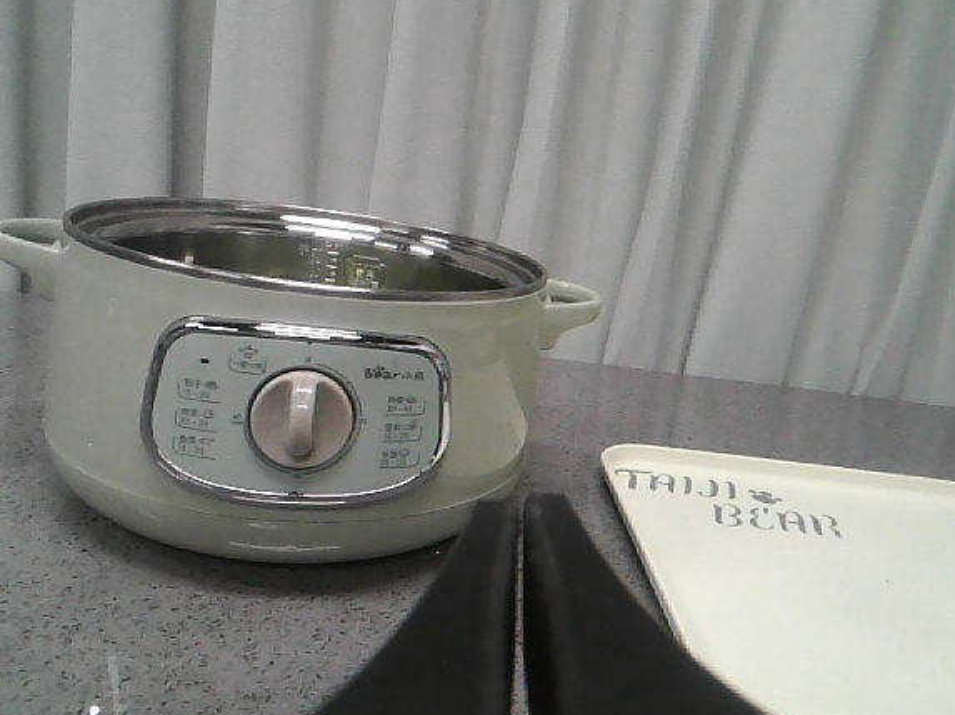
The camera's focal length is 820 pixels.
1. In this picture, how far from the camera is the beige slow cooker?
About 31.7 cm from the camera.
